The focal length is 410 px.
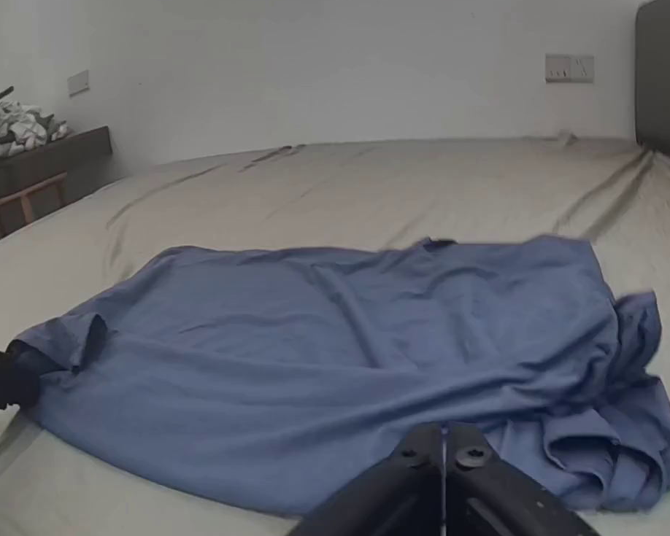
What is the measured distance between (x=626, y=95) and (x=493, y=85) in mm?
493

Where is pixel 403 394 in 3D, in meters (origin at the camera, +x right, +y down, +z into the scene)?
(0.045, 0.089, 0.279)

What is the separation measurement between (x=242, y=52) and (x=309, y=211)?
40.96 inches

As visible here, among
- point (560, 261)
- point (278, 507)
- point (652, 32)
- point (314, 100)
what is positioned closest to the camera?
point (278, 507)

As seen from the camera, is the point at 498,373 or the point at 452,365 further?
the point at 452,365

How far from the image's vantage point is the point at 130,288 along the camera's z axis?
1.807 feet

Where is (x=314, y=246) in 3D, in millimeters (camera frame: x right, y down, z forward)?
(-31, -31, 617)

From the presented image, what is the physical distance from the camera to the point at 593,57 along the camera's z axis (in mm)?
1091

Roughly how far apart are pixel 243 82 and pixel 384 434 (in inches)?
60.98

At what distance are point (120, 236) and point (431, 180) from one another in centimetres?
69.3

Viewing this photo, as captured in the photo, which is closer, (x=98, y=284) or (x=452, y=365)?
(x=452, y=365)

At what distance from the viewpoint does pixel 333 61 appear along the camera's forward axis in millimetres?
1379

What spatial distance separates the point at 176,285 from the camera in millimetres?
565

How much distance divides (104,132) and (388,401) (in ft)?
6.699

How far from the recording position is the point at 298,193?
2.984ft

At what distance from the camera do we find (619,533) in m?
0.157

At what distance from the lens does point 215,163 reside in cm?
148.0

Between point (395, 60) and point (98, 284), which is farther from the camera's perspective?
point (395, 60)

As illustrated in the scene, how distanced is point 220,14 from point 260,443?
5.351 feet

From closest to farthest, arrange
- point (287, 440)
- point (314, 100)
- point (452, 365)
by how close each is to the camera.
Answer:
point (287, 440)
point (452, 365)
point (314, 100)

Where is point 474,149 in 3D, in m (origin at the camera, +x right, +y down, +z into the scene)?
(0.401, -0.353, 1.140)

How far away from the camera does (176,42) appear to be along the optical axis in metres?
1.515

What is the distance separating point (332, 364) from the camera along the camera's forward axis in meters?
0.349
